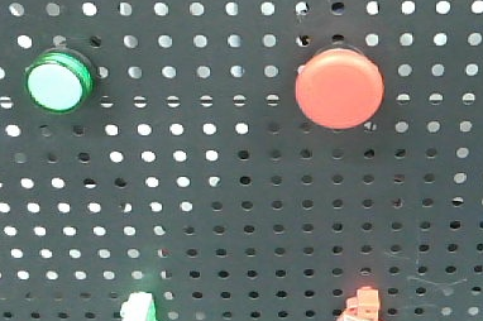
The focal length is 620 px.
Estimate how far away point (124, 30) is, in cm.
28.2
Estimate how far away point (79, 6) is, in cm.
27.8
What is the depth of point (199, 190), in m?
0.32
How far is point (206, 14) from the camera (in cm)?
27.9
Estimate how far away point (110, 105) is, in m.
0.30
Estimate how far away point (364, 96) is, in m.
0.27
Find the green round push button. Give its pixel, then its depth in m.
(57, 81), 0.280 m
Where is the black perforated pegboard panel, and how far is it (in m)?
(206, 101), 0.299 m
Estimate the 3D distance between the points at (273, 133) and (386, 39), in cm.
7.4
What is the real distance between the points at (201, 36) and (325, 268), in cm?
15.1
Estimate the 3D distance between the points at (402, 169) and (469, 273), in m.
0.08
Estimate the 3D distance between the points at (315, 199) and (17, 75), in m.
0.16
